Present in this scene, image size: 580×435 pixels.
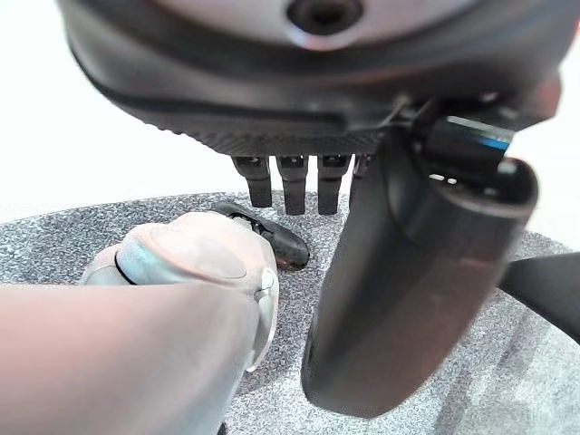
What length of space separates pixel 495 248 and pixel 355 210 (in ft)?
0.098

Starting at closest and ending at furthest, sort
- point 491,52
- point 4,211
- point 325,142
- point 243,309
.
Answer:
point 491,52, point 325,142, point 243,309, point 4,211

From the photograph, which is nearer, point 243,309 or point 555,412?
point 243,309

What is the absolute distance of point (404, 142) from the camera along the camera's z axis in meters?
0.056

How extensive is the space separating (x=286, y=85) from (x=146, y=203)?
1.496 feet

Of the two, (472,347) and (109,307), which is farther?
(472,347)

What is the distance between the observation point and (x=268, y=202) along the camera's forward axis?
0.539 feet

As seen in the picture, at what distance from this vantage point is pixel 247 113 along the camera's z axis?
0.059m

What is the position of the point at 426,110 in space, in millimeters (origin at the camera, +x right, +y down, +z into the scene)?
(24, -23, 54)

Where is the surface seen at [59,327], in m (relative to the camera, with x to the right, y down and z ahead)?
(-0.072, 0.029, 0.081)

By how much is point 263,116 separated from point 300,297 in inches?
18.04

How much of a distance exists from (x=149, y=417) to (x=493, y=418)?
0.740 m

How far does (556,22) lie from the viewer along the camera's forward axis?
4.1 cm

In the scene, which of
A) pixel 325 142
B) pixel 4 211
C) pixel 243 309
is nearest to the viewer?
pixel 325 142

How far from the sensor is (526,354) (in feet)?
1.891

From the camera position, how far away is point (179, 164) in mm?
443

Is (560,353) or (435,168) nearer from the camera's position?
(435,168)

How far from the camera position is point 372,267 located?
0.062m

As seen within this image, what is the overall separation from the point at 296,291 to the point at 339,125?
1.484ft

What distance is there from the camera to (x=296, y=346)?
496 mm

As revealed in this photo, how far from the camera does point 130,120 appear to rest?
427 mm

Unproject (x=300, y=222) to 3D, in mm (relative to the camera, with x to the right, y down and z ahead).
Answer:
(-7, -11, 487)

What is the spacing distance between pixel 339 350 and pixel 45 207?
0.518 m
